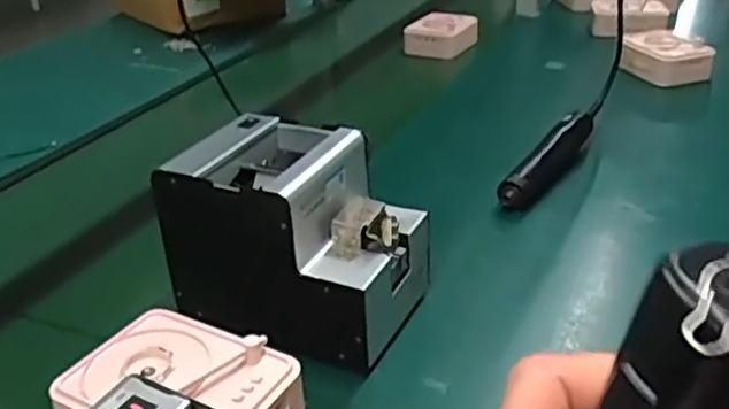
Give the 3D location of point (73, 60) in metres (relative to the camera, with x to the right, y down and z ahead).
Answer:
(-0.508, -0.252, 1.301)

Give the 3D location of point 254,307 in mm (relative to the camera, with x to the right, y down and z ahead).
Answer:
(-87, 82, 592)

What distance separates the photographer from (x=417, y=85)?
142.7 cm

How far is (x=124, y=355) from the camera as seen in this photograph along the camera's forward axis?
17.89 inches

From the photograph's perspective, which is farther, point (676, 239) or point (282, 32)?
point (282, 32)

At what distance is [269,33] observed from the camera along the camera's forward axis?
149.1 centimetres

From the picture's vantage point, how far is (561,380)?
0.673 feet

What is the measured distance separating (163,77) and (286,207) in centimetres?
76.1

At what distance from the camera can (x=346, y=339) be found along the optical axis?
1.836ft

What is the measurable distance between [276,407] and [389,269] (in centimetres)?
17.1

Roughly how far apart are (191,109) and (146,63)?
0.799 feet

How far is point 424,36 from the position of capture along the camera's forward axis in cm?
126.7

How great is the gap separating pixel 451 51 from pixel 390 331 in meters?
0.79

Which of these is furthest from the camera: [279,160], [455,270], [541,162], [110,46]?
[110,46]

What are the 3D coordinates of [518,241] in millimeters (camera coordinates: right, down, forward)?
(160, 39, 778)

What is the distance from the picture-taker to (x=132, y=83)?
120.4cm

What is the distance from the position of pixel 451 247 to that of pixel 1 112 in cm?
76.1

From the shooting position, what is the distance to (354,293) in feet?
1.76

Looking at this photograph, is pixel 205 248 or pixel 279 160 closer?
pixel 205 248

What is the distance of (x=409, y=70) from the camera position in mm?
1393

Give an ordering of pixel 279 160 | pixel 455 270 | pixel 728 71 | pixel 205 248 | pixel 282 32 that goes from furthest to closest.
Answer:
pixel 282 32 > pixel 728 71 > pixel 455 270 > pixel 279 160 > pixel 205 248

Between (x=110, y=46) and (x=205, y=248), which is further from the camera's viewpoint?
(x=110, y=46)

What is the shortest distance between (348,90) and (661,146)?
2.301 ft
